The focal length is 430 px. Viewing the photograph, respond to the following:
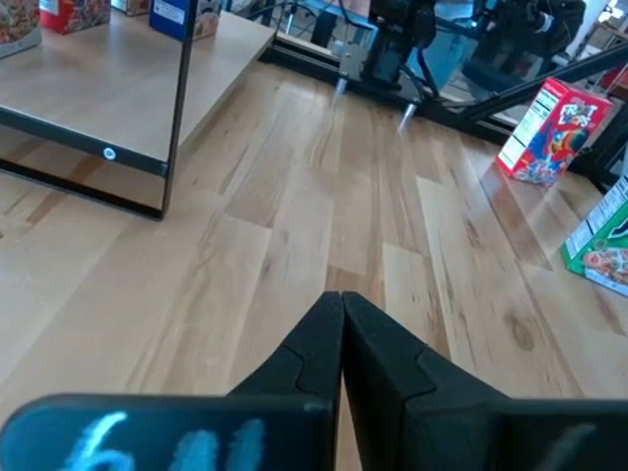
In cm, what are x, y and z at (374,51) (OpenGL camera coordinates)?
(8.4, 25.5, -59.0)

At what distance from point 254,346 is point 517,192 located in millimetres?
424

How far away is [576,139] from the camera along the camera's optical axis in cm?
52.6

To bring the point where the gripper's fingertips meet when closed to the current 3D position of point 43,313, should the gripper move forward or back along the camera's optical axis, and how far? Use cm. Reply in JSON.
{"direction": "forward", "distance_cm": 9.3}

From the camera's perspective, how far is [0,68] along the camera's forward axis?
0.276 metres

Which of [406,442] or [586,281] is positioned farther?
[586,281]

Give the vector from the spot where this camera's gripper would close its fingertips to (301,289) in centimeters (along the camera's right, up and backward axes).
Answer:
(-1.6, -1.5, -16.5)

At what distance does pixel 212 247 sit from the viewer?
0.278 metres

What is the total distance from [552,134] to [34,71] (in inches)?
21.12

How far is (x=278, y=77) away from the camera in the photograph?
57.2cm

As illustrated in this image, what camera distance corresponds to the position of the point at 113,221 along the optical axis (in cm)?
26.7

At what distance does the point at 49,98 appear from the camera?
269 millimetres

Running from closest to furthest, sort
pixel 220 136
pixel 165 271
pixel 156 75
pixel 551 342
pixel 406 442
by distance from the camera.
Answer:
pixel 406 442, pixel 165 271, pixel 551 342, pixel 156 75, pixel 220 136

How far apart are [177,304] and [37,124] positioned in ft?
0.452

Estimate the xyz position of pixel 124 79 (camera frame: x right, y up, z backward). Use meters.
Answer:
(-0.146, 0.121, -0.324)

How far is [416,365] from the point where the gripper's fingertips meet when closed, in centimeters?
4.3

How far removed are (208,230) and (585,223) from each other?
360 millimetres

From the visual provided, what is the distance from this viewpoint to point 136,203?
0.285 m

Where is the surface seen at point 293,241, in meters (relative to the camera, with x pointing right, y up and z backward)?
(-0.015, -0.004, -0.311)

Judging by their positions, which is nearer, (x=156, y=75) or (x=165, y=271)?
(x=165, y=271)

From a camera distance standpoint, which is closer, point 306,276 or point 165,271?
point 165,271

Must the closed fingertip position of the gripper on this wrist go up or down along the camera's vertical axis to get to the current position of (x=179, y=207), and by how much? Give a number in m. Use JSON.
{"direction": "up", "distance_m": 0.040}

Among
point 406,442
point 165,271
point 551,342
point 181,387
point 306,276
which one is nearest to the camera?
point 406,442

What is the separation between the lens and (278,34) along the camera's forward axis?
65.8cm

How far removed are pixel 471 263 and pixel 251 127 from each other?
0.818 feet

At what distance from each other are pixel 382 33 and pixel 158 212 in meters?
0.439

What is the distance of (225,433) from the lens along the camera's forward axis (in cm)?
3.5
